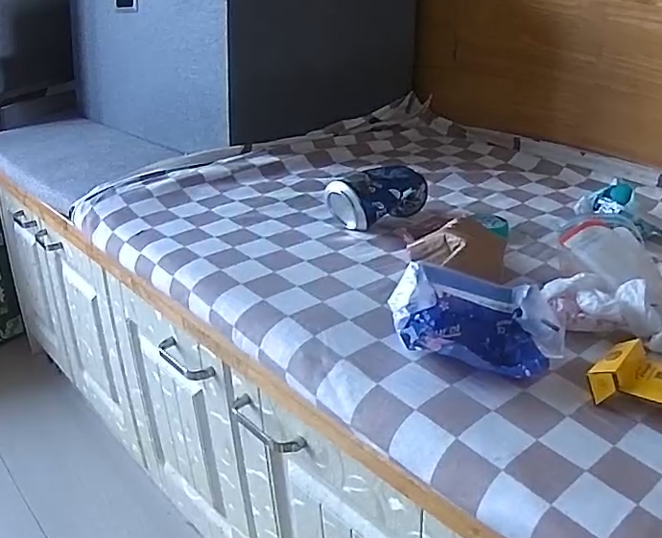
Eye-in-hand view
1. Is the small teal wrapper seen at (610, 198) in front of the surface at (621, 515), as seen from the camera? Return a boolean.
False
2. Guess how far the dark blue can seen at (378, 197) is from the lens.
76.0 cm.
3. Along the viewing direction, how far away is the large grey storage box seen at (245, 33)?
97.3 cm.
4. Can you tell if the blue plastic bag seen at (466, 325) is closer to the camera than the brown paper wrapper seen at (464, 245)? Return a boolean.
True
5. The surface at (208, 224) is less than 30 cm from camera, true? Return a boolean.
False
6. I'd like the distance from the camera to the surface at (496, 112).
109.9 cm.
